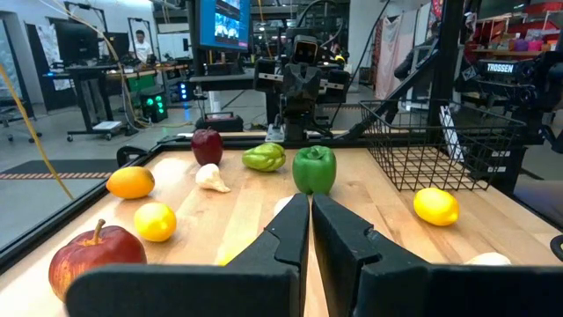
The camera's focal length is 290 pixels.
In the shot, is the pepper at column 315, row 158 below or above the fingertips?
Above.
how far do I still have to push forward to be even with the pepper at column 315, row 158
36.2 centimetres.
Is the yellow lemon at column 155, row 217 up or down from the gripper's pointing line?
Down.
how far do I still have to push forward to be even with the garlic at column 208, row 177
39.1 centimetres.
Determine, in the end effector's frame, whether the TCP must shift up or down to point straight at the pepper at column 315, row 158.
Down.
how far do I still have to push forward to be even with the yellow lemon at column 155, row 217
23.6 centimetres.
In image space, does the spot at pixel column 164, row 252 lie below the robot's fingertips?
Yes.
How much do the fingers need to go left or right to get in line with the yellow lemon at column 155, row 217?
18.4 centimetres to the left.
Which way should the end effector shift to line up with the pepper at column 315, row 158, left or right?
Right.
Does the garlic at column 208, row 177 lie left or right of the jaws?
Left.
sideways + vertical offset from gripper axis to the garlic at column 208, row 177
15.3 centimetres to the left / 15.3 centimetres down.
